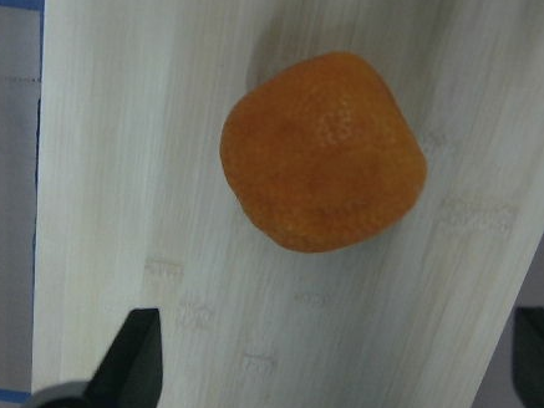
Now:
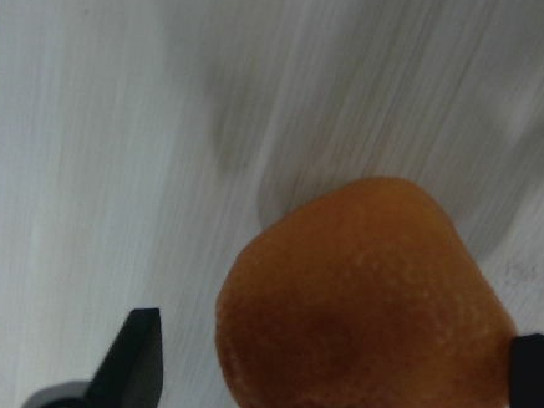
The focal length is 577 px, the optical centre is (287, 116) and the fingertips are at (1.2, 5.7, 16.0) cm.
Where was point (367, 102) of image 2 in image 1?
[301, 9]
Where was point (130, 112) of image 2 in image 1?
[139, 31]
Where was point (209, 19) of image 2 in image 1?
out of view
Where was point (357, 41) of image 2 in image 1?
out of view
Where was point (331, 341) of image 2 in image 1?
[292, 137]
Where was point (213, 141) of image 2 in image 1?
[198, 48]
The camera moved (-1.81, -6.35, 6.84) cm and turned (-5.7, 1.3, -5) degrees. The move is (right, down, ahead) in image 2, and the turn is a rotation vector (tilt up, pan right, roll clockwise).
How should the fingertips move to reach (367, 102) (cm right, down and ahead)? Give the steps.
Match in image 1: (301, 9)
Lens distortion: small
Corrected for the turn = (301, 9) rotated by (5.7, -1.3, 5) degrees = (300, -50)
Parallax in y = -50 − 102 = -152 px
Pixels from centre = -50 − 116 = -166 px
Depth = (focal length × move down − pixels from centre × move ahead) ÷ parallax = (577 × (-6.35) − (-166) × 6.84) ÷ (-152) = (-3663.95 − (-1135.44)) ÷ (-152) = -2528.51 ÷ (-152) = 16.6 cm
Right of the camera = (x − centre x) × depth ÷ focal length = (367 − 287) × 16.6 ÷ 577 = 2.3 cm
Down from the camera = (y − centre y) × depth ÷ focal length = (102 − 116) × 16.6 ÷ 577 = -0.4 cm
From the fingertips = (right, down, depth) − fingertips = (2.3, -0.4, 16.6) − (1.2, 5.7, 16.0) = (1.1, -6.1, 0.6) cm
Between the fingers? no
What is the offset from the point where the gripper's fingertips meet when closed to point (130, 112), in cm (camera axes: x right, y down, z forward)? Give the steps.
Match in image 1: (139, 31)
Lens distortion: small
Corrected for the turn = (139, 31) rotated by (5.7, -1.3, 5) degrees = (132, -43)
Parallax in y = -43 − 112 = -155 px
Pixels from centre = -43 − 116 = -159 px
Depth = (focal length × move down − pixels from centre × move ahead) ÷ parallax = (577 × (-6.35) − (-159) × 6.84) ÷ (-155) = (-3663.95 − (-1087.56)) ÷ (-155) = -2576.39 ÷ (-155) = 16.6 cm
Right of the camera = (x − centre x) × depth ÷ focal length = (130 − 287) × 16.6 ÷ 577 = -4.5 cm
Down from the camera = (y − centre y) × depth ÷ focal length = (112 − 116) × 16.6 ÷ 577 = -0.1 cm
From the fingertips = (right, down, depth) − fingertips = (-4.5, -0.1, 16.6) − (1.2, 5.7, 16.0) = (-5.7, -5.8, 0.6) cm
Between the fingers? no
